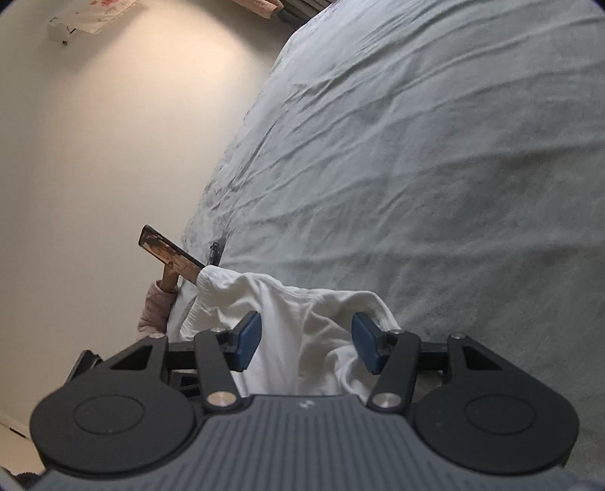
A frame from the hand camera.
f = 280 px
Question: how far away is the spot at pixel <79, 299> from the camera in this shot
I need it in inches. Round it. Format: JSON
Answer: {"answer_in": 48}

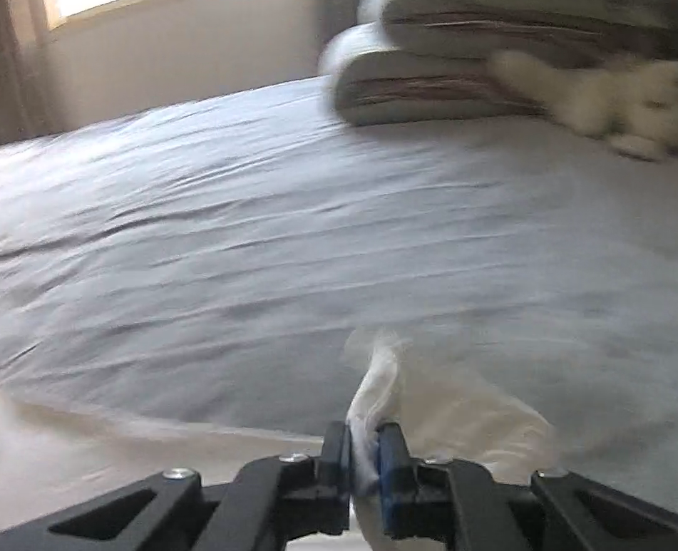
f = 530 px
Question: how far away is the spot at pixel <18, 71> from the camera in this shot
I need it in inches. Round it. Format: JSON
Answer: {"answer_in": 87}

